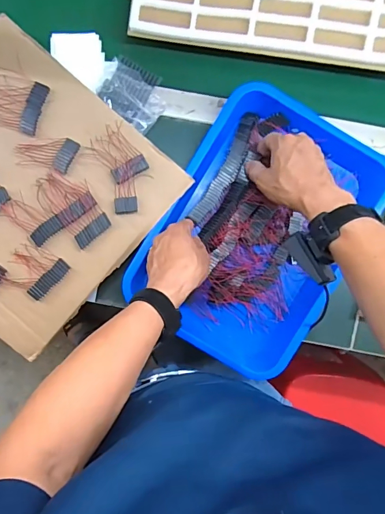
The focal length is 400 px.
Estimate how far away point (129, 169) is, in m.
0.557
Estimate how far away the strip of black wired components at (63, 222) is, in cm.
57.3
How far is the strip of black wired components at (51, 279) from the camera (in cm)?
58.3
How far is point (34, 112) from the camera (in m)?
0.559
